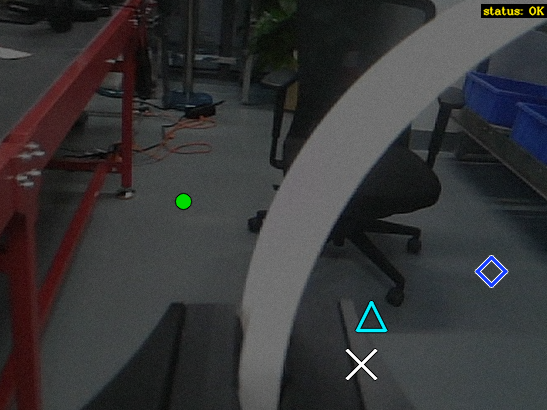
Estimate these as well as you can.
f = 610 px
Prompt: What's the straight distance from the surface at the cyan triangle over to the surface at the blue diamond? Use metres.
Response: 0.59

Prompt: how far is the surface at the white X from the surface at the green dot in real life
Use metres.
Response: 2.48

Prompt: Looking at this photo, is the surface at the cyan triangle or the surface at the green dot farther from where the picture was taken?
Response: surface at the green dot

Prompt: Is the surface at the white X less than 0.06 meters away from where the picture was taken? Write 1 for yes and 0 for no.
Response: 0

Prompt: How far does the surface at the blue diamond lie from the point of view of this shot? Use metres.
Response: 2.30

